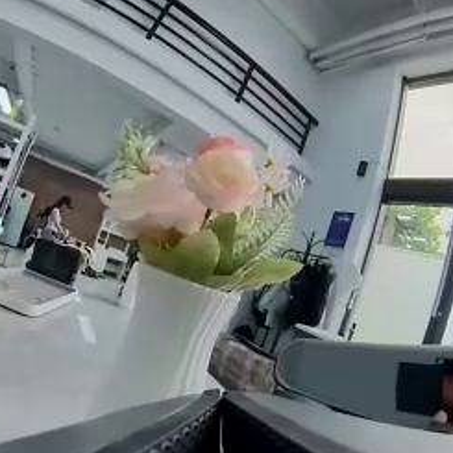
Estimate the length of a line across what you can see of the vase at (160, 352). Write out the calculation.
Actual size ≈ 6.2 cm
Endpoints: (122, 340), (206, 368)
Size in pixels = sqrt((206 - 122)^2 + (368 - 340)^2) = 89 px
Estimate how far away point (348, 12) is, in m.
3.476
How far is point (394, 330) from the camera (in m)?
2.678
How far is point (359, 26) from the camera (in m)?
3.500
